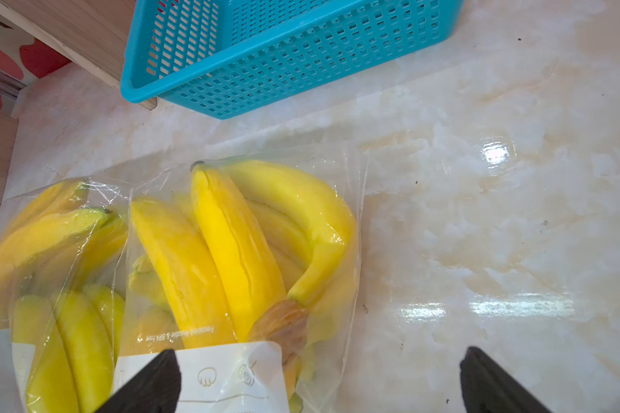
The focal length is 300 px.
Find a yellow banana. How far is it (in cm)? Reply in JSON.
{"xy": [250, 273], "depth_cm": 18.3}
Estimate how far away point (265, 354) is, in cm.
15.8
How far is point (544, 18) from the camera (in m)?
0.263
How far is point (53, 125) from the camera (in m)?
0.562
